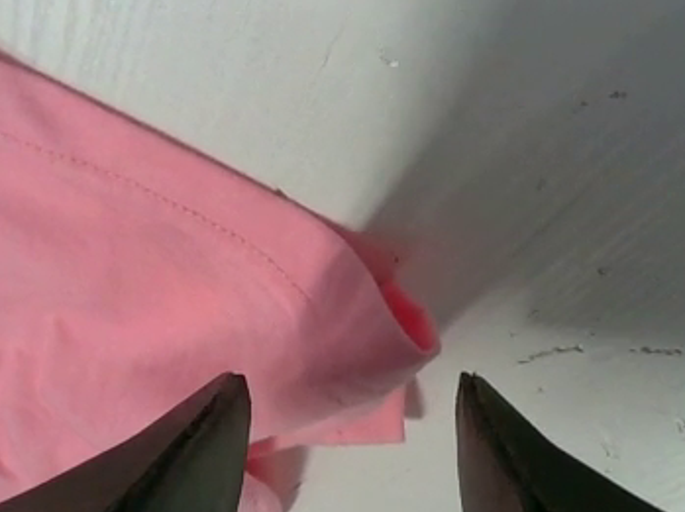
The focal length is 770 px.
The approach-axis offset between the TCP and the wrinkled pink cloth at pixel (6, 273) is 5 centimeters.
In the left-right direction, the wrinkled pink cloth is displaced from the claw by 9 centimeters to the left.
